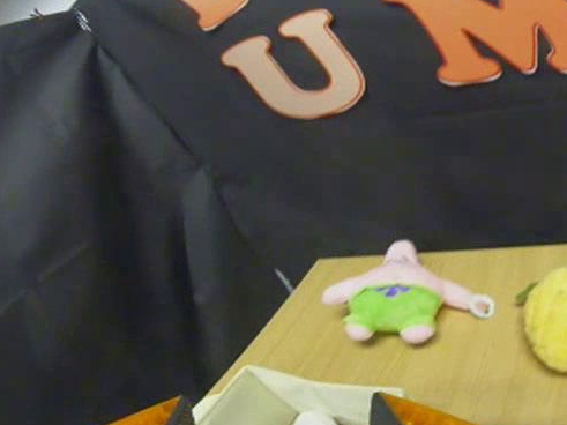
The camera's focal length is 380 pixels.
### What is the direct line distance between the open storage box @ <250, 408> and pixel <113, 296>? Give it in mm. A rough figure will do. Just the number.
682

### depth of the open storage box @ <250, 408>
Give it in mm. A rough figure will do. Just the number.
401

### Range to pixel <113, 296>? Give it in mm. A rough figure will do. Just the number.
934

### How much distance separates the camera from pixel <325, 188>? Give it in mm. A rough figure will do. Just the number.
955

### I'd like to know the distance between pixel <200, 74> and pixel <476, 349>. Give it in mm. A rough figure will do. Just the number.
895

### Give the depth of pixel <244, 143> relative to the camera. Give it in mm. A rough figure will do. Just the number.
984

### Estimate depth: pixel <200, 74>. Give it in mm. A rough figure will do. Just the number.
886

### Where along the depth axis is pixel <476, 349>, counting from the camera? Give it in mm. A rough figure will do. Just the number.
457

